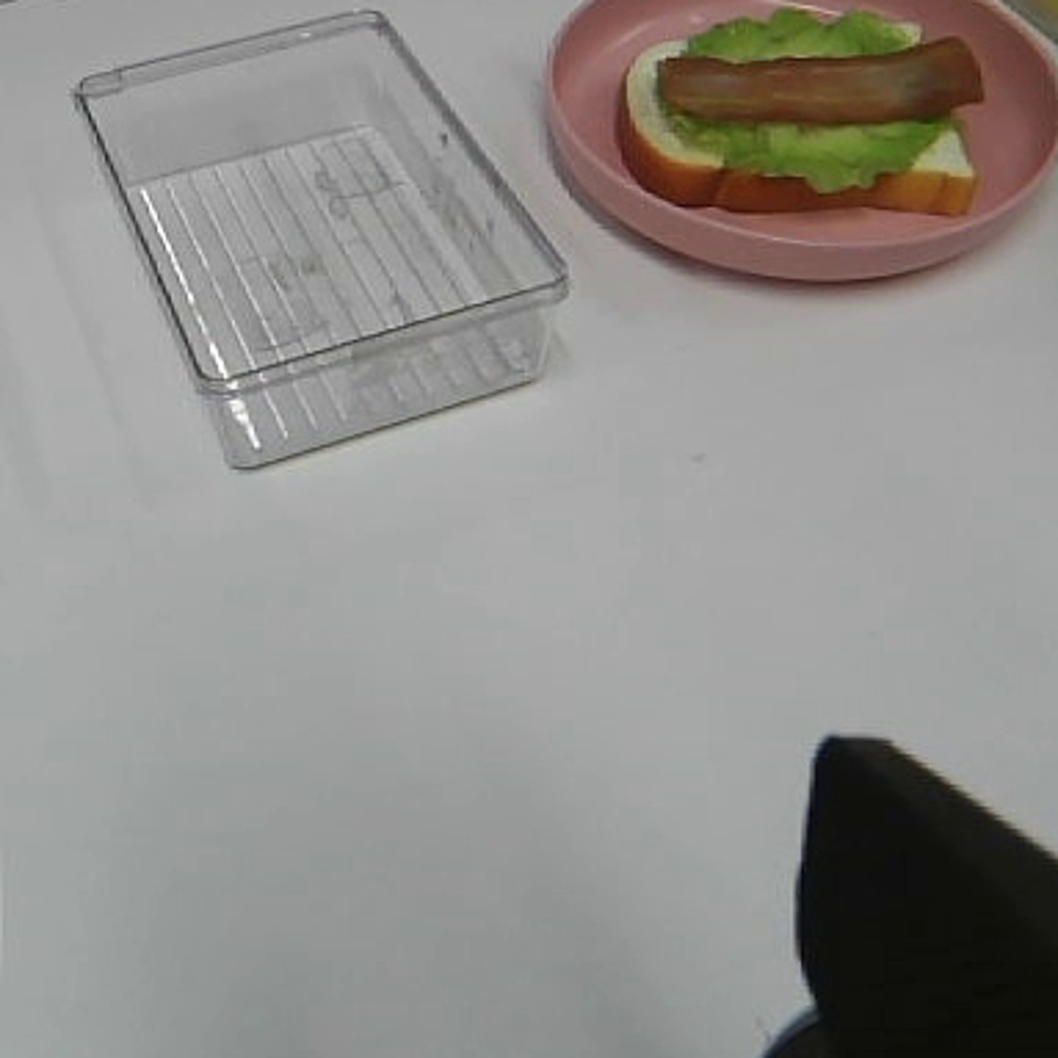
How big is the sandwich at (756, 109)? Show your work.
Actual span: about 13.1 cm
Edges: (620, 108), (954, 112)
Apparent span = sqrt((954 - 620)^2 + (112 - 108)^2) = 334 px
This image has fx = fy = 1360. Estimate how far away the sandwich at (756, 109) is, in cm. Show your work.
Depth = focal length * actual span / apparent span = 1360 * 13.1 / 334 = 53.3 cm
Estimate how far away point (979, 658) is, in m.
0.418
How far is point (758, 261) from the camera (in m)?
0.518
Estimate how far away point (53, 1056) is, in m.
0.348
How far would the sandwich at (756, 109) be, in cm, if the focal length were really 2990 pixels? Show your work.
Depth = focal length * actual span / apparent span = 2990 * 13.1 / 334 = 117.3 cm
